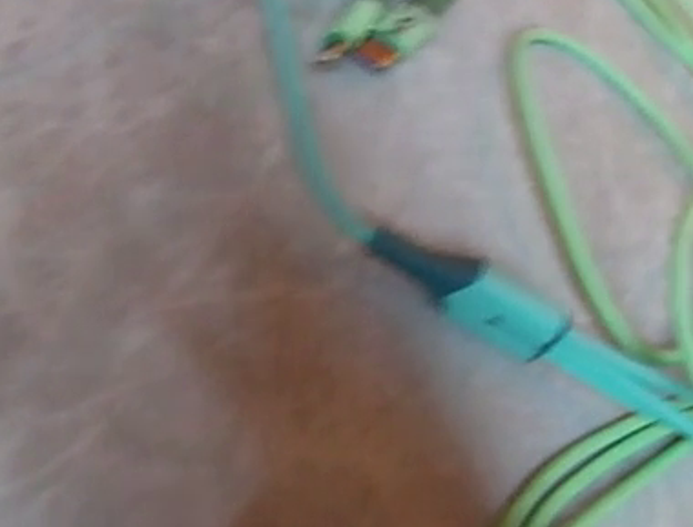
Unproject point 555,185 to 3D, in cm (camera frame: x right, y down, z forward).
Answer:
(4.8, -1.8, 17.0)

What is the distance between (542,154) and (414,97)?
3.3 cm

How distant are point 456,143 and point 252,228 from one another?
5.2 cm

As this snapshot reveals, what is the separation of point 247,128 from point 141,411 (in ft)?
0.19

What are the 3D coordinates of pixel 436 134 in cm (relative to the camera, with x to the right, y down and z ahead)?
(2.0, -2.8, 16.3)

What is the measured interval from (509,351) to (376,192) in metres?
0.04

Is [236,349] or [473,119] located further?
[473,119]

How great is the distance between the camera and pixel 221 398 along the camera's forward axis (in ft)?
0.42

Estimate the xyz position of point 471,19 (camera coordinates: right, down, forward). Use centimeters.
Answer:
(3.1, -6.0, 18.0)

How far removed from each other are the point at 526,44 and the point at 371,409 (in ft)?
0.34

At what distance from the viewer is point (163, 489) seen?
0.12 metres

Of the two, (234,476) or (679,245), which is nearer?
(234,476)

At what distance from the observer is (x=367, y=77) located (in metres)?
0.16

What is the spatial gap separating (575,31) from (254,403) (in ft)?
0.44

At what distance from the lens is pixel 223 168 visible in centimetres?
14.2

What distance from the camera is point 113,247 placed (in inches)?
5.08

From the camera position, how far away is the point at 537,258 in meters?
0.16

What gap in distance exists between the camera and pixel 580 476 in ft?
0.48

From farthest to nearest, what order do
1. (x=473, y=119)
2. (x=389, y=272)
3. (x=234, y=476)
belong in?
(x=473, y=119), (x=389, y=272), (x=234, y=476)

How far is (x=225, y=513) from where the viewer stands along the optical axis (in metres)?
0.12

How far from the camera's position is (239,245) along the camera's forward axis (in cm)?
13.8

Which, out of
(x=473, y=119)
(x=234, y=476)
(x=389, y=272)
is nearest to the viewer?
(x=234, y=476)
